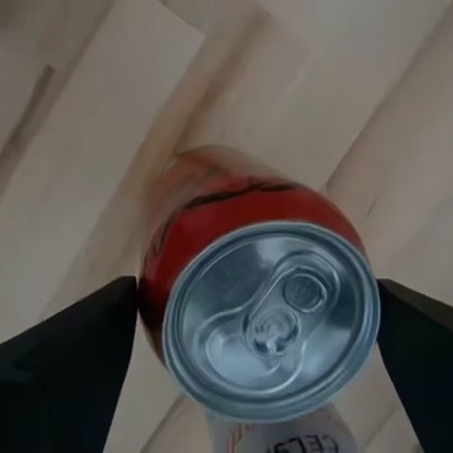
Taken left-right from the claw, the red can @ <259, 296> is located 0.1 inches left.
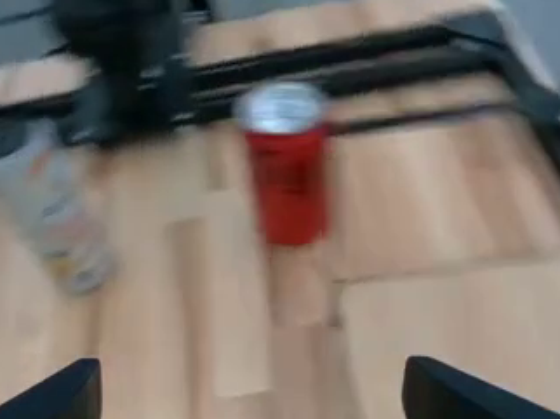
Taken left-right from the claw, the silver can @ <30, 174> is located 5.1 inches left.
